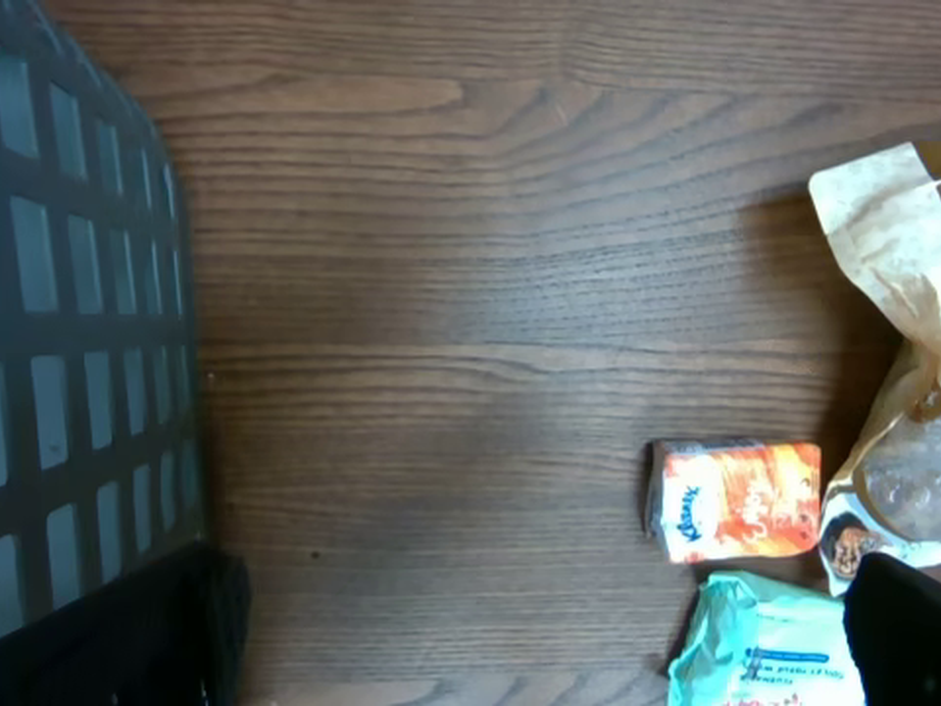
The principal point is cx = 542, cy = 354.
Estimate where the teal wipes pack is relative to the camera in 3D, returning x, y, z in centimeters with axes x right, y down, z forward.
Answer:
(10.3, 14.1, 29.4)
